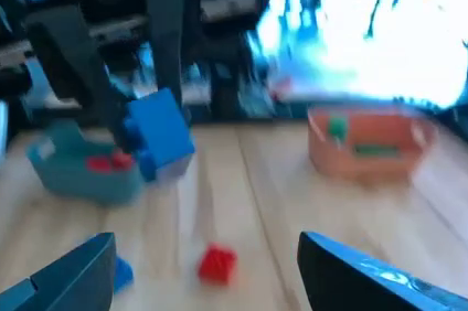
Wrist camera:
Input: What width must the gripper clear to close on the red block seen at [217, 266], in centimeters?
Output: Approximately 3.2 cm.
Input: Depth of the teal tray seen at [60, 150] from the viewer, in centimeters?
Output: Looks like 50.5 cm.
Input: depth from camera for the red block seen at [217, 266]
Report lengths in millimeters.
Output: Maybe 347 mm.
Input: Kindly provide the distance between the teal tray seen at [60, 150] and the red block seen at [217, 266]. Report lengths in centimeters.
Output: Just about 29.0 cm.
